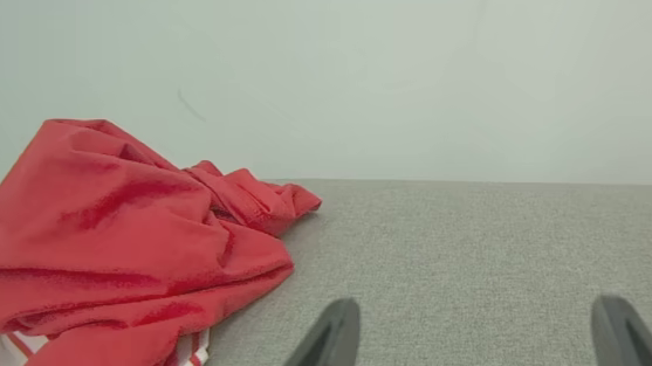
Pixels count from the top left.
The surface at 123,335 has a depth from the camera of 26.8 cm.
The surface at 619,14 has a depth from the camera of 55.2 cm.
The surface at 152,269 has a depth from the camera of 29.3 cm.
